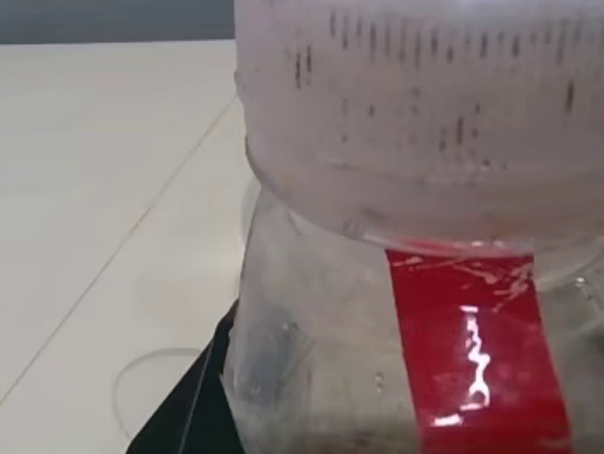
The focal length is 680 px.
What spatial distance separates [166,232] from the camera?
1.228ft

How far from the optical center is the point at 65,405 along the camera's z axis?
275 mm

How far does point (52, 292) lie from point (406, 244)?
0.313 meters

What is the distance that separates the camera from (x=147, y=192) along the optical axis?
416mm

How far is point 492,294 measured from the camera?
5.9cm

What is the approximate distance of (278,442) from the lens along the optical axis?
6.1 centimetres

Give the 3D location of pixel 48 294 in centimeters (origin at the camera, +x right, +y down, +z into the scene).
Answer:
(-12.2, 3.3, 34.1)

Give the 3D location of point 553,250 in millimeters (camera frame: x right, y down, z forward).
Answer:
(23, 2, 60)

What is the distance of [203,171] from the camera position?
1.403ft

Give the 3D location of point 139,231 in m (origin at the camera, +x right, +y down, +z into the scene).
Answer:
(-0.088, 0.002, 0.380)

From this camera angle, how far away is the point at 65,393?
0.281 meters

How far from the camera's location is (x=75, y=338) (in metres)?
0.309

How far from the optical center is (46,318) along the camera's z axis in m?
0.324
